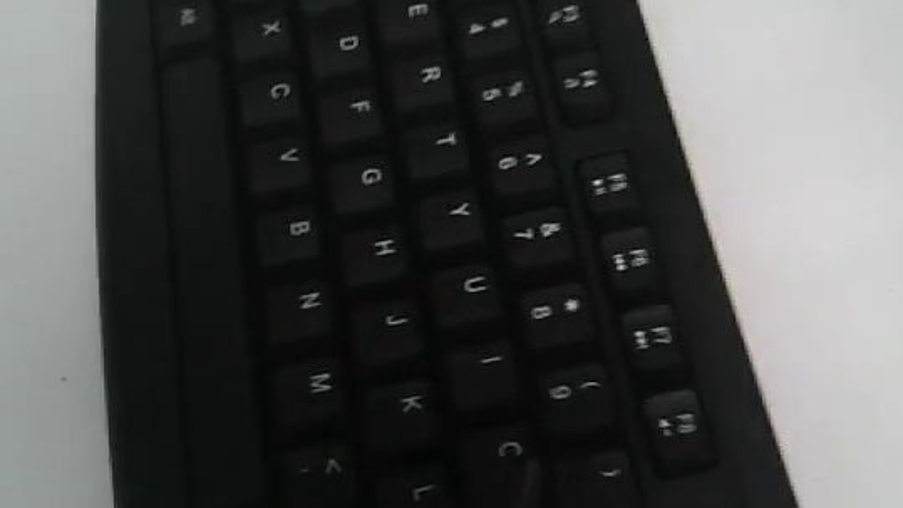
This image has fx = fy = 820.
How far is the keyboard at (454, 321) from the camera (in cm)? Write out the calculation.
Physical size ≈ 14.4 cm
Opposite edges: (106, 364), (725, 289)
Size in the image = √((725 - 106)² + (364 - 289)²) = 624 px
Distance = focal length × physical size / size in the image = 820 × 14.4 / 624 = 18.9 cm
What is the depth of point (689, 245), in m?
0.187
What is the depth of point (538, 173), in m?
0.193
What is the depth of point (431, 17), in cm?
20.9
